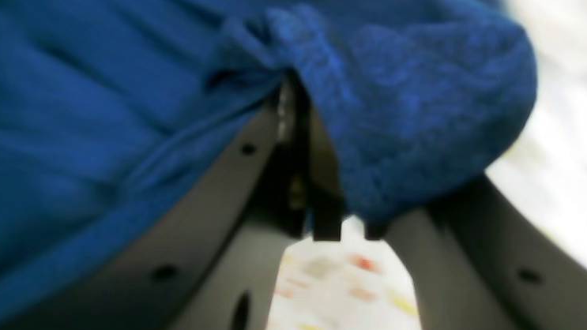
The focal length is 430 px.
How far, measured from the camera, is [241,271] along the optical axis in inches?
2.87

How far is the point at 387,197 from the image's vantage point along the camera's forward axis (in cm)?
7.9

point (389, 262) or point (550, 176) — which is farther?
point (389, 262)

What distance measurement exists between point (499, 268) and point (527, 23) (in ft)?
0.439

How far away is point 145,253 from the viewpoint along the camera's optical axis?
0.066 m

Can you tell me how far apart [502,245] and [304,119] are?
0.160 feet

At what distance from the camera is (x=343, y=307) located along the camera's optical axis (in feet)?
0.801

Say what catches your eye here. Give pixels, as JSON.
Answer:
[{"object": "t-shirt", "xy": [36, 33]}]

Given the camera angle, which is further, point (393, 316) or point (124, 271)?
point (393, 316)

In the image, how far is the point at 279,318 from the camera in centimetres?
26.7

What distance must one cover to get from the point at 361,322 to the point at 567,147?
14.0 cm

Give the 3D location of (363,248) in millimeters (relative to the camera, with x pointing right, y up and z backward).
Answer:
(37, -43, -228)

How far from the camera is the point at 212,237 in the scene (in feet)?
0.221

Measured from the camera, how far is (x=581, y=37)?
14.9 centimetres

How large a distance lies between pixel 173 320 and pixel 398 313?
19.7 cm

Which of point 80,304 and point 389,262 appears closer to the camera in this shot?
point 80,304

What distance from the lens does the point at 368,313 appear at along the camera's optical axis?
23.8 cm

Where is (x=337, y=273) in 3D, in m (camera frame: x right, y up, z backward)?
(0.025, -0.058, -0.240)
